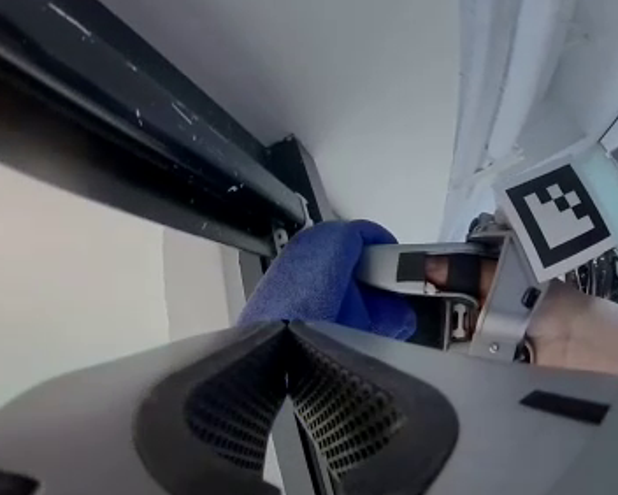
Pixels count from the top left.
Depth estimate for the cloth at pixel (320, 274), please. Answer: 15.3 cm
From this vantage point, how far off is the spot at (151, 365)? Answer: 7.1 cm
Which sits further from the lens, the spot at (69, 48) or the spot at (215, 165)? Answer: the spot at (215, 165)
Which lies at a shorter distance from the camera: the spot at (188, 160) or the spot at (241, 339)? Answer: the spot at (241, 339)
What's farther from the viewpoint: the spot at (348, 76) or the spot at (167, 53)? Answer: the spot at (348, 76)
